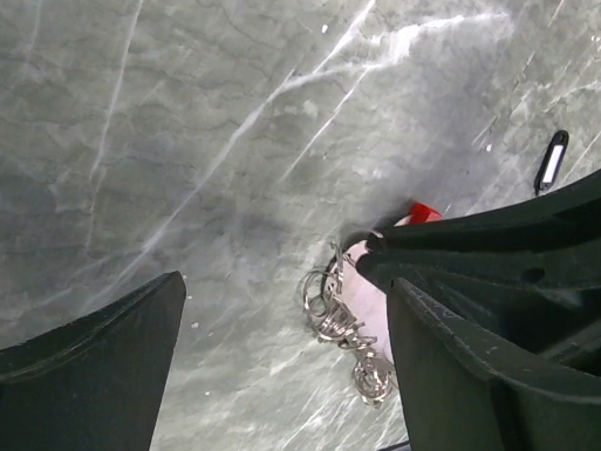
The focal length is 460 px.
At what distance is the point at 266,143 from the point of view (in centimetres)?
17.2

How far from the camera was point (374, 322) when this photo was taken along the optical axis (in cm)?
28.8

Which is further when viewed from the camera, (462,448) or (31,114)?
(31,114)

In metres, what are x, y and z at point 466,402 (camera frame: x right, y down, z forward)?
(0.028, 0.030, 0.077)

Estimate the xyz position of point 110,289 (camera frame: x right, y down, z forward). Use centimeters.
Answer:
(-6.5, 2.2, 15.6)

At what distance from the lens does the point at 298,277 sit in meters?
0.219

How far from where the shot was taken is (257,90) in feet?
0.522

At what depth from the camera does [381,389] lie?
0.340 m

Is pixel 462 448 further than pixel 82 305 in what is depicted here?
No

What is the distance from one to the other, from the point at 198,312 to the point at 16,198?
84 millimetres

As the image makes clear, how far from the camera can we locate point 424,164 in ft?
0.812

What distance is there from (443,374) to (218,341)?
0.131 m

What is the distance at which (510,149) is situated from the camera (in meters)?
0.307

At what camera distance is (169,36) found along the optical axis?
0.132 m

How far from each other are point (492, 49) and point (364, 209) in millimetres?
111

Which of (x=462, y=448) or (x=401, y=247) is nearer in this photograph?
(x=462, y=448)

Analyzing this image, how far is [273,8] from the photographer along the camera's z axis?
5.88 inches

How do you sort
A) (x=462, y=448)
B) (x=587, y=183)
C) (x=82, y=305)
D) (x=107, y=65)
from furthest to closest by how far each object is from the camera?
1. (x=587, y=183)
2. (x=82, y=305)
3. (x=107, y=65)
4. (x=462, y=448)

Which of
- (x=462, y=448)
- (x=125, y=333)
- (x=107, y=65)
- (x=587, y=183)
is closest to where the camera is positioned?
(x=462, y=448)

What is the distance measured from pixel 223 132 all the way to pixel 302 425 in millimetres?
207

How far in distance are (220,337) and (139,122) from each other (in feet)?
0.343

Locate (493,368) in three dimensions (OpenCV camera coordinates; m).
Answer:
(0.032, 0.024, 0.075)

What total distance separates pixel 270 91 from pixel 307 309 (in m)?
0.117
